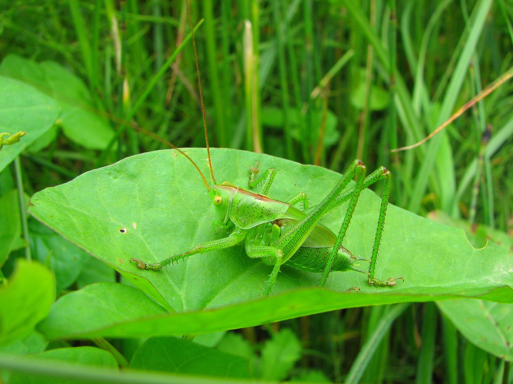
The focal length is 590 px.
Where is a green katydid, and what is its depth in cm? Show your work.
Location: (286, 221)
Edge pixels: (132, 258), (380, 239)
Size in the image = √((380 − 132)² + (258 − 239)²) = 249 px
Actual size ≈ 4.8 cm
Distance from the camera = focal length × actual size ÷ size in the image = 590 × 4.8 ÷ 249 = 11.4 cm
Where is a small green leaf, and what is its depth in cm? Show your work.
Location: (97, 309)
Edge pixels: (38, 326), (153, 301)
Size in the image = √((153 − 38)² + (326 − 301)²) = 118 px
Actual size ≈ 1.7 cm
Distance from the camera = focal length × actual size ÷ size in the image = 590 × 1.7 ÷ 118 = 8.5 cm
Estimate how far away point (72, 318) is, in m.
0.083
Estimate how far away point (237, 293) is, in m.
0.106
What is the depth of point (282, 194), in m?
0.127
